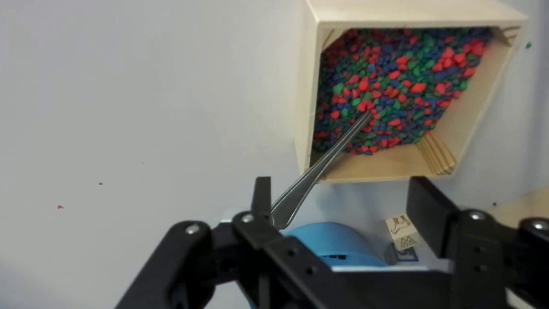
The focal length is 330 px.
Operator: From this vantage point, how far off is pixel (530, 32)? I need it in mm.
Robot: 258 mm
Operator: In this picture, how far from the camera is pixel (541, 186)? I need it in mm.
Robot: 383 mm
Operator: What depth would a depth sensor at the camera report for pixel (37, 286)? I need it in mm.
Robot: 456 mm
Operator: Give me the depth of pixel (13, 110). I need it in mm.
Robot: 282 mm
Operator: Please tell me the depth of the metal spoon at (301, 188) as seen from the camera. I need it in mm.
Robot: 264 mm
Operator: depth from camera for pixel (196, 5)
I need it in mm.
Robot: 236 mm
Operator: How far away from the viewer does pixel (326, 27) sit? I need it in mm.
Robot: 199 mm
